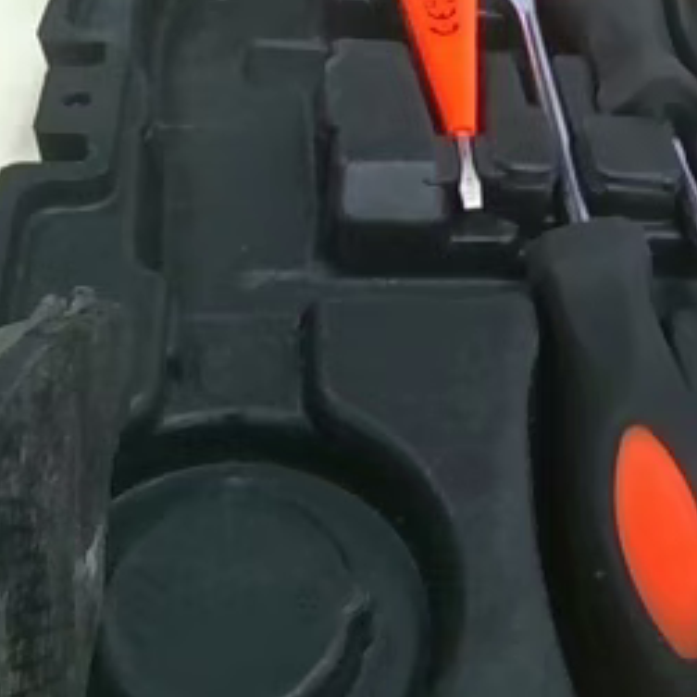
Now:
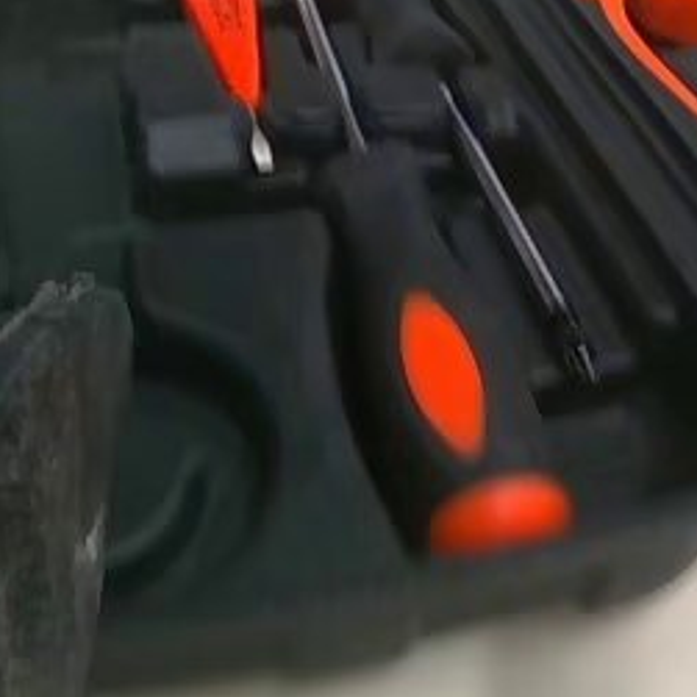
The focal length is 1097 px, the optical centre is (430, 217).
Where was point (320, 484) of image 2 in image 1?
[505, 661]
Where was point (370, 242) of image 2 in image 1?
[585, 345]
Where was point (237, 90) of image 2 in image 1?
[446, 118]
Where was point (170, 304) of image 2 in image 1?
[352, 395]
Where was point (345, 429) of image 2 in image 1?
[539, 587]
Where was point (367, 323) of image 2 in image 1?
[574, 450]
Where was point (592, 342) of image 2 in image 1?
out of view
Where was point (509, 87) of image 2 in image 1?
out of view
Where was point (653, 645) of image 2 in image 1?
out of view
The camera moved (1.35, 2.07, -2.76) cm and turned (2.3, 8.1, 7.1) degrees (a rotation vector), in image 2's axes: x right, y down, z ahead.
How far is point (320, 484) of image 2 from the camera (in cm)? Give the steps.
Match in image 1: (505, 661)
Lens distortion: small
With the camera's turn undone = (505, 661) rotated by (-2.3, -8.1, -7.1) degrees = (408, 708)
Parallax in y = 708 − 484 = 224 px
Pixels from centre = 708 − 217 = 491 px
Depth = (focal length × move down − pixels from centre × move ahead) / parallax = (1097 × 2.07 − 491 × (-2.76)) / 224 = (2270.79 − (-1355.16)) / 224 = 3625.95 / 224 = 16.2 cm
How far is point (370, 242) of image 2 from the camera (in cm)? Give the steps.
Match in image 1: (585, 345)
Lens distortion: small
With the camera's turn undone = (585, 345) rotated by (-2.3, -8.1, -7.1) degrees = (447, 378)
Parallax in y = 378 − 242 = 136 px
Pixels from centre = 378 − 217 = 161 px
Depth = (focal length × move down − pixels from centre × move ahead) / parallax = (1097 × 2.07 − 161 × (-2.76)) / 136 = (2270.79 − (-444.36)) / 136 = 2715.15 / 136 = 20.0 cm
